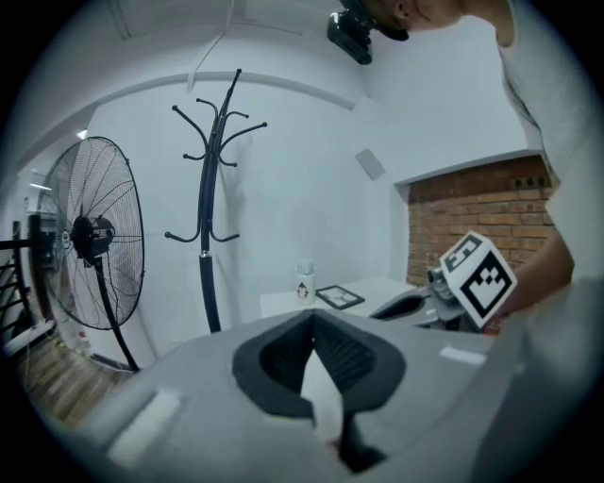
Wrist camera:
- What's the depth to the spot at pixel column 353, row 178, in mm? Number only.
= 911
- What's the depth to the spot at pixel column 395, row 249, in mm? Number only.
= 864
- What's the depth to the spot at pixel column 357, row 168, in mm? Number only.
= 922
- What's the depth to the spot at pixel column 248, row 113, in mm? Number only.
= 658
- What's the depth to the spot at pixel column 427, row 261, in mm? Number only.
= 753
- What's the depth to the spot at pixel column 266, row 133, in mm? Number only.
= 704
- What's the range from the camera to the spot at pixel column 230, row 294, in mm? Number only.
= 666
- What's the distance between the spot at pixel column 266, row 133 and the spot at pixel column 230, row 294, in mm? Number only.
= 928
